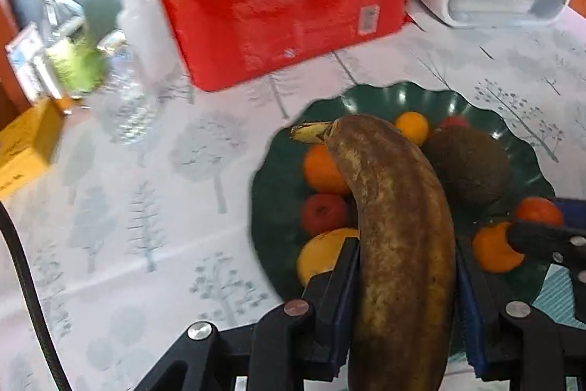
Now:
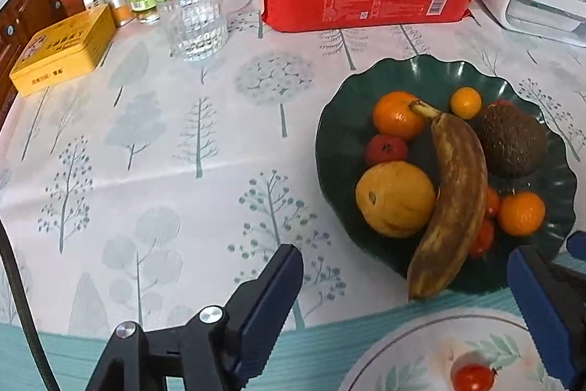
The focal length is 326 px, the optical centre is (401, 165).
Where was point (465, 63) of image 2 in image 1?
[405, 83]
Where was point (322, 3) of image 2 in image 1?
[241, 53]
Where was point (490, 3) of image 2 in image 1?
[430, 2]
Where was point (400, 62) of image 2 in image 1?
[332, 101]
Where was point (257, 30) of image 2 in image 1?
[187, 95]
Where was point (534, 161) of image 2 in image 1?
[500, 182]
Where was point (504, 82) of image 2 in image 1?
[454, 94]
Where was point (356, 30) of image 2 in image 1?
[286, 71]
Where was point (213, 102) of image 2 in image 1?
[154, 186]
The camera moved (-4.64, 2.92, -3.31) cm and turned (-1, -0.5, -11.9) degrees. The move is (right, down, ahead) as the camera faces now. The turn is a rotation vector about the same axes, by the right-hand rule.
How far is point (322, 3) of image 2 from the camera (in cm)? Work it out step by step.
Same point in image 1: (241, 53)
Lens distortion: too large to triangulate
Depth by eye ≈ 32.9 cm
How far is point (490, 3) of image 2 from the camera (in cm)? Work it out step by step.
Same point in image 1: (430, 2)
Lens distortion: too large to triangulate
Depth by eye ≈ 45.3 cm
